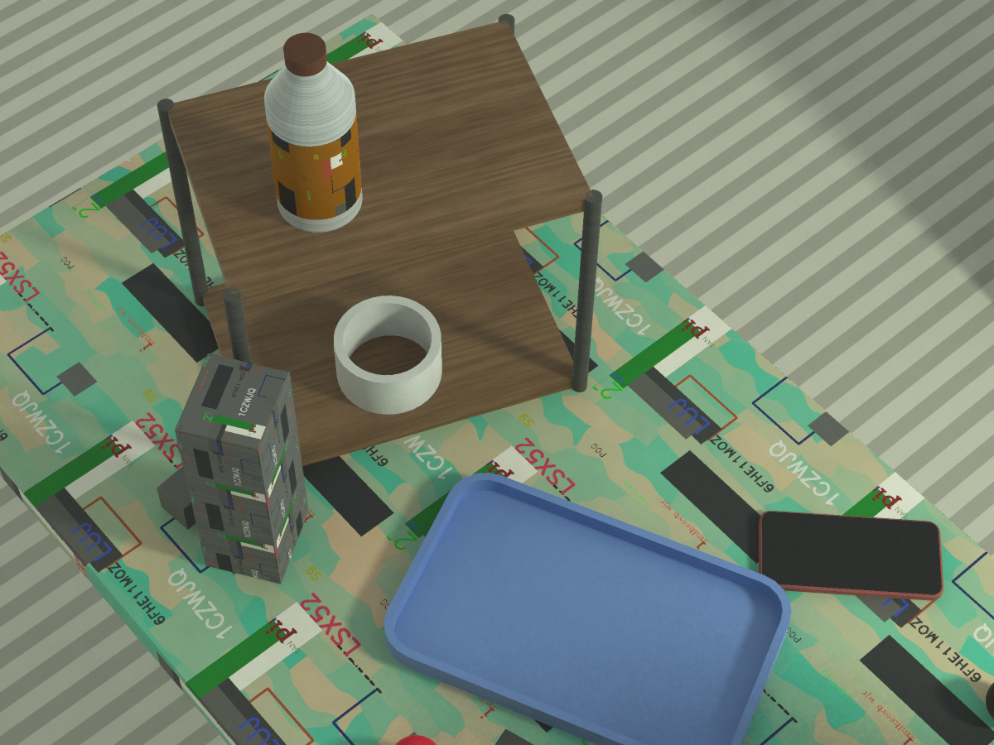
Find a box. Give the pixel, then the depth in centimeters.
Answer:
[243, 467], 150.3 centimeters

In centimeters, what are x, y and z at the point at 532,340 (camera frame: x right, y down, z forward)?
(3.1, -2.8, 177.0)

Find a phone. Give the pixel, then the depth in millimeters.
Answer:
(851,555), 1657 millimeters

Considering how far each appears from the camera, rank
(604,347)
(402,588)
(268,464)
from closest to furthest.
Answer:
(268,464) → (402,588) → (604,347)

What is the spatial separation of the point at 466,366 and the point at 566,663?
294 millimetres

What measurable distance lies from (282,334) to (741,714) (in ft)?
1.724

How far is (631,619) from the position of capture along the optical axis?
1.627 m

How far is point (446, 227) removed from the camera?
1528 millimetres

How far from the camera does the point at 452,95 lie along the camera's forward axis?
1.605 meters

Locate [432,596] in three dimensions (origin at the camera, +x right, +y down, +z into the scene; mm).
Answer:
(-53, 184, 1638)

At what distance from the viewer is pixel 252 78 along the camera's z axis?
295.2 cm

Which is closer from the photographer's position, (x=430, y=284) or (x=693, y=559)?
(x=693, y=559)

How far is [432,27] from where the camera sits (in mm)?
3014

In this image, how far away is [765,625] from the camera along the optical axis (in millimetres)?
1625

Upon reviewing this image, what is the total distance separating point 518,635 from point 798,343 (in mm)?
1165

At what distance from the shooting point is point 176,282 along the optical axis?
182.3 cm

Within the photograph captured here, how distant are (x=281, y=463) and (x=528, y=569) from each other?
23.7 centimetres

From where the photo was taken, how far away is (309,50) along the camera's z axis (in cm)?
140.5

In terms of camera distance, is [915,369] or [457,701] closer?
[457,701]
